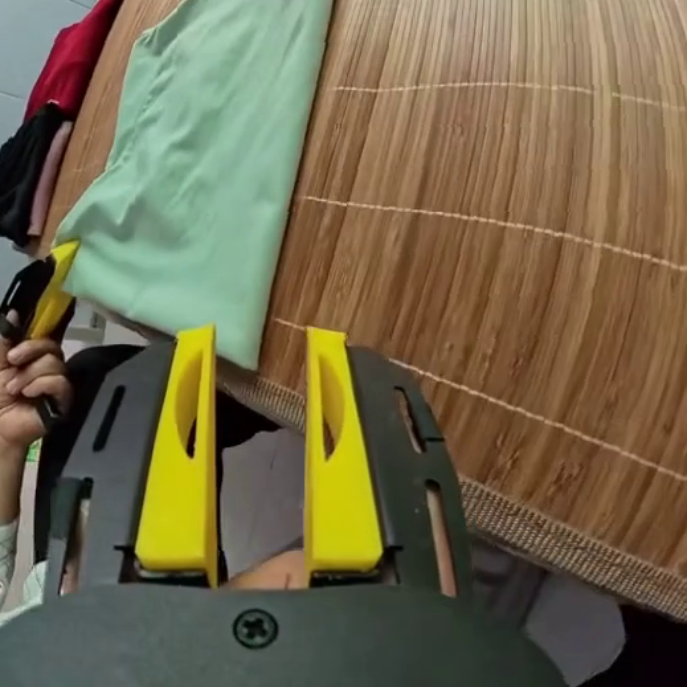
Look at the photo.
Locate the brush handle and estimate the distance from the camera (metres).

I can't find the brush handle in this picture.

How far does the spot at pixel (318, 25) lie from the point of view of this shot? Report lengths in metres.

The photo places the spot at pixel (318, 25) at a depth of 0.211 meters.

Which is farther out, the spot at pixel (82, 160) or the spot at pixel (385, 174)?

Of the pair the spot at pixel (82, 160) and the spot at pixel (385, 174), the one farther out is the spot at pixel (82, 160).

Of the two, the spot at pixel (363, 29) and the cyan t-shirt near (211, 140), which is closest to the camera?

In this photo, of the spot at pixel (363, 29) and the cyan t-shirt near (211, 140), the one closer to the camera is the spot at pixel (363, 29).

